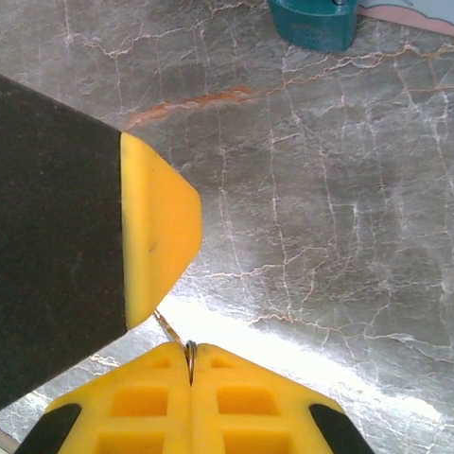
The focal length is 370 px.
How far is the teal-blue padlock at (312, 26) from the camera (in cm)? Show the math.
True size ≈ 2.5 cm
Opposite edges: (275, 26), (356, 26)
Size in the image = 356 − 275 = 81 px
Distance = focal length × true size / size in the image = 370 × 2.5 / 81 = 11.4 cm
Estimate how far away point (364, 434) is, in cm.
12.6
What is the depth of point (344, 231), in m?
0.124
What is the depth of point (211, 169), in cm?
14.1
